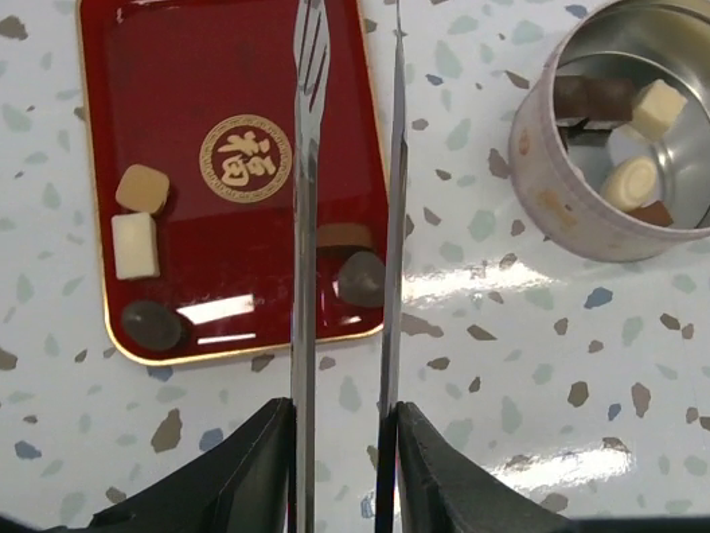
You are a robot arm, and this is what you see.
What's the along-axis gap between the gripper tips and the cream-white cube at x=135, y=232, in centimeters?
15.4 cm forward.

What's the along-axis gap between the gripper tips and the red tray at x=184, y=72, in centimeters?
25.1 cm forward.

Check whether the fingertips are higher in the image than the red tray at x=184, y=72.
No.

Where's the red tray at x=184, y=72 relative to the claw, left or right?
For the red tray at x=184, y=72, it's left.

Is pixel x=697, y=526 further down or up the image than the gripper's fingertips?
Pixel x=697, y=526 is further down in the image.

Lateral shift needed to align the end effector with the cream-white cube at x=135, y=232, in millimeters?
Close to 123 mm left.

